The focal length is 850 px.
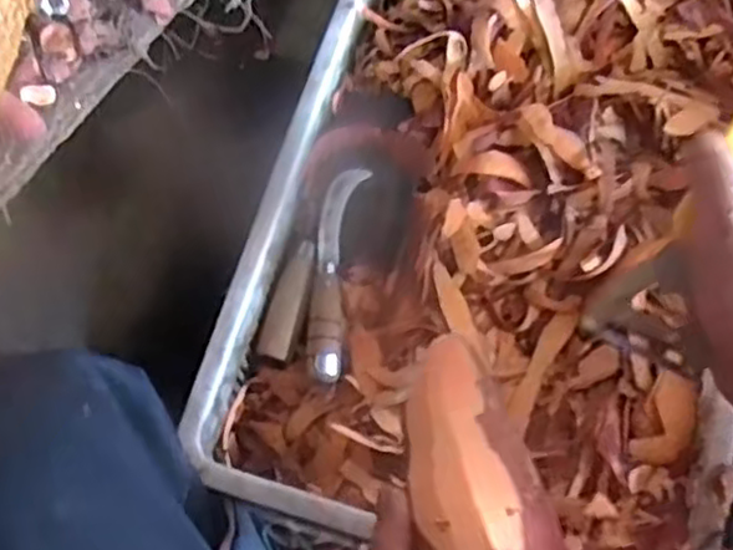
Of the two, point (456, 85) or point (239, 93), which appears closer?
point (456, 85)

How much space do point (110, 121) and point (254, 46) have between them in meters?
0.199

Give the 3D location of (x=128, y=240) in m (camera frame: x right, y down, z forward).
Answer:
(-0.269, -0.039, 0.949)

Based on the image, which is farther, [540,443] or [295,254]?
[295,254]

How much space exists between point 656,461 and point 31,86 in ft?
1.669

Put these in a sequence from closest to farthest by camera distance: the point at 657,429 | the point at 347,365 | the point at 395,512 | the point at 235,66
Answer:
the point at 395,512 < the point at 657,429 < the point at 347,365 < the point at 235,66

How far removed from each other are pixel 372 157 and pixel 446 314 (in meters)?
0.147

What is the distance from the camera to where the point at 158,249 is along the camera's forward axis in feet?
3.185

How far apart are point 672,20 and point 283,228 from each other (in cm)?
34.9

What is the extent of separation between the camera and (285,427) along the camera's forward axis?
26.35 inches

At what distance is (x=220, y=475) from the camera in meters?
0.565

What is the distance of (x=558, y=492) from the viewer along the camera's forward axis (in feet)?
1.876

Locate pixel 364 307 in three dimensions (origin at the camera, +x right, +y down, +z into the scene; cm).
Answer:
(-0.2, 2.7, 68.5)

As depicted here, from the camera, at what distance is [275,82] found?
41.82 inches

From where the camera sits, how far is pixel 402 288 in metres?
0.672

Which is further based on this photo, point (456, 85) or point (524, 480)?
point (456, 85)

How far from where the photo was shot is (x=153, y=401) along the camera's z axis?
1.295 ft

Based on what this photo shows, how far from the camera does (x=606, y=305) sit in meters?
0.426

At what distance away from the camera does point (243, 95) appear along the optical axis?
103.9 centimetres

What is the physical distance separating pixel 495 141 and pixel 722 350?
0.310 metres

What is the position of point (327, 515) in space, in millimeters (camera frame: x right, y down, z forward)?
(-26, 161, 567)

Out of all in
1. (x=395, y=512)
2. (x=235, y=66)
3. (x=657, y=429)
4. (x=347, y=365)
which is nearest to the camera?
(x=395, y=512)

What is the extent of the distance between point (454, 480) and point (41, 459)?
0.568 ft
